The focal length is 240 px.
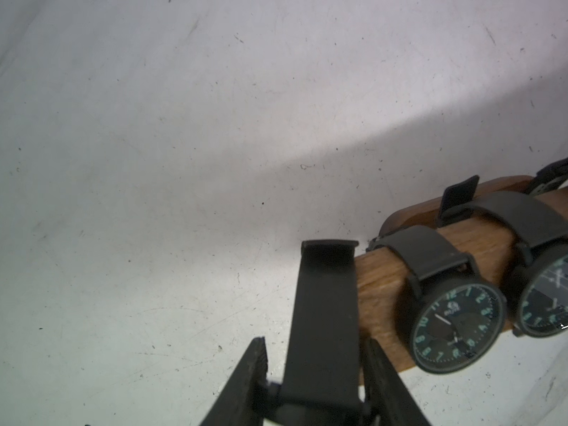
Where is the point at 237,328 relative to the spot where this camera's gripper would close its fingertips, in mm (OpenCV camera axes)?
(-49, 43, 116)

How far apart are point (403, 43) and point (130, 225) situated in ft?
0.848

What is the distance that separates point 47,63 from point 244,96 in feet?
0.475

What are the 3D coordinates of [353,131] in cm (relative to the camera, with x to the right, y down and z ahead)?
(5.8, -6.3, 19.1)

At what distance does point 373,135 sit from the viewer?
0.191 m

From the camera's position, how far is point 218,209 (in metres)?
0.200

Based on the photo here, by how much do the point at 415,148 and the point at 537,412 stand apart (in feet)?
0.948

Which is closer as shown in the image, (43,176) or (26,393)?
(43,176)

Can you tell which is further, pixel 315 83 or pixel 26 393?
pixel 26 393

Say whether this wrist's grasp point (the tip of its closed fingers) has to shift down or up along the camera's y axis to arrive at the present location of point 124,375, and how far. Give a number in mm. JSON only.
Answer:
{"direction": "down", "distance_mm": 82}

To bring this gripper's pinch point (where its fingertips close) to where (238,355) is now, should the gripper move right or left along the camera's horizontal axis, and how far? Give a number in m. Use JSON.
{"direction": "left", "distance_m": 0.049}

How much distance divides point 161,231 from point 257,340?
147 mm

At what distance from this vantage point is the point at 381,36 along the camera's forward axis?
0.183 meters

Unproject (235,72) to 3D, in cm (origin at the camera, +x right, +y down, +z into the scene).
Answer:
(-3.7, -10.2, 19.1)

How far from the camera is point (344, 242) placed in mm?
96

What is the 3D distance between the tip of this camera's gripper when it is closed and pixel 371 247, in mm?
49

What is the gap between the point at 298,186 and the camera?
197 millimetres

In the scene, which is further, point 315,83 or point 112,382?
point 112,382

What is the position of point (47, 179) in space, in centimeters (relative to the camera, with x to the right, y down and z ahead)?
(-18.2, -2.5, 20.6)

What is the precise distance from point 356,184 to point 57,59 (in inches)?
9.58

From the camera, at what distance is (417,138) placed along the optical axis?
191 mm

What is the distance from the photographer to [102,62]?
0.638 ft

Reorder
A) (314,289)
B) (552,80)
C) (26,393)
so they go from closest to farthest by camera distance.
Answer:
(314,289)
(552,80)
(26,393)

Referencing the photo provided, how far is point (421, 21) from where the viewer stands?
0.590ft

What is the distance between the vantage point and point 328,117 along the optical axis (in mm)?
191

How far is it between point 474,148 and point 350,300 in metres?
0.194

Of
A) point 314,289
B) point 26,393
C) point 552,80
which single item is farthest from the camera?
point 26,393
